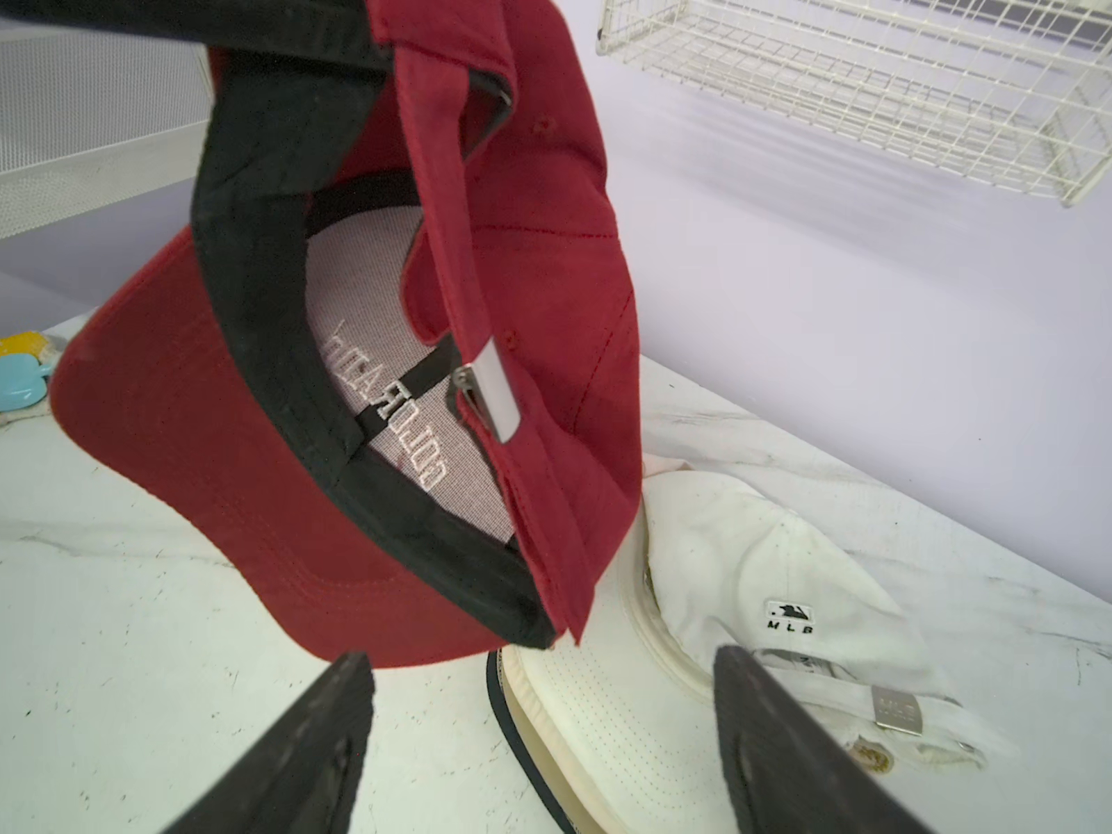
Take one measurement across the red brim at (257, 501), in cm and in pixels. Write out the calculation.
Real size ~ 14.4 cm
Edges: (105, 304), (384, 666)
Apparent size = sqrt((384 - 105)**2 + (666 - 304)**2) = 457 px
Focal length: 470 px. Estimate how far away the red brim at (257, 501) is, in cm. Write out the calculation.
Distance from the camera = focal length * real size / apparent size = 470 * 14.4 / 457 = 14.8 cm
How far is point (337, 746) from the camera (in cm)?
8.1
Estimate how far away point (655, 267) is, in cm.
54.3
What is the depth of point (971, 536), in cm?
48.3
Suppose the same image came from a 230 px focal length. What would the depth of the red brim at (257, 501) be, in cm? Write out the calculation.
Distance from the camera = focal length * real size / apparent size = 230 * 14.4 / 457 = 7.2 cm
